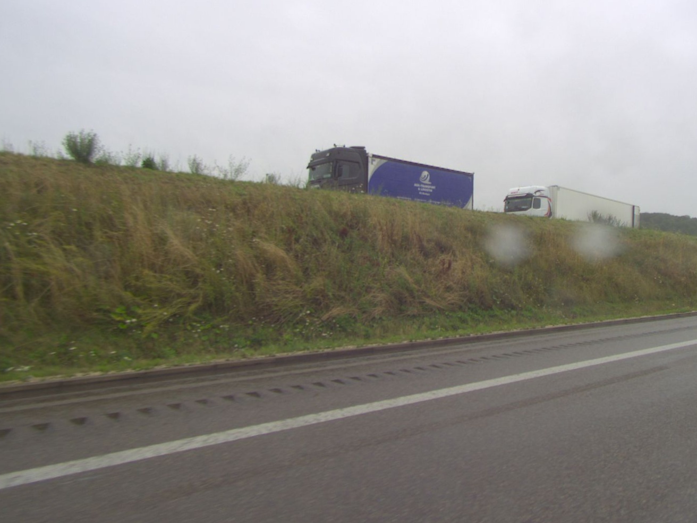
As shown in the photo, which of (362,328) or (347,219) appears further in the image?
(347,219)

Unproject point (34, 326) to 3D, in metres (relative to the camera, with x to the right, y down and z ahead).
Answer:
(-5.34, 1.07, 9.60)

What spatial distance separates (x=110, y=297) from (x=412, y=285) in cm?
735

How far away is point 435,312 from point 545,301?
5674 mm

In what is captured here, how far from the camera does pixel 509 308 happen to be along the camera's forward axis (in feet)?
55.3

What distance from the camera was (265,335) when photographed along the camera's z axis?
37.1 ft

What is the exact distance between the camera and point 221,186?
55.4 ft

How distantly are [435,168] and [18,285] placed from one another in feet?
74.8

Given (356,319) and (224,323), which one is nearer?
(224,323)

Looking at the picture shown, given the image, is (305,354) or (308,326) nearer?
(305,354)

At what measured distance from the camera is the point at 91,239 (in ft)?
37.8

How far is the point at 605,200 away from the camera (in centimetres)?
4071

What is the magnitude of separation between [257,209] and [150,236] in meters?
3.18

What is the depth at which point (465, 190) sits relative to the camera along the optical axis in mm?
30712

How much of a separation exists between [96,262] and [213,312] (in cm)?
247

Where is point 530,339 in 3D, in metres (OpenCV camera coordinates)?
(3.89, 1.60, 10.92)

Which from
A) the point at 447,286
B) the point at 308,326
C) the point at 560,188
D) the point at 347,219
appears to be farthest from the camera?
the point at 560,188

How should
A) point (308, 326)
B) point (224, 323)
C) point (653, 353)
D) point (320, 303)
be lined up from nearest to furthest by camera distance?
1. point (653, 353)
2. point (224, 323)
3. point (308, 326)
4. point (320, 303)

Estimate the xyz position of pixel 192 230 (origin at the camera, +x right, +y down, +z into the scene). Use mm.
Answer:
(-3440, -650, 12149)

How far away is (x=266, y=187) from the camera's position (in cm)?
1582

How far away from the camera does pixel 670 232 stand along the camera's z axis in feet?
117

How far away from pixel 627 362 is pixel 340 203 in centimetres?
1156

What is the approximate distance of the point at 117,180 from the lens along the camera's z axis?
44.2 ft
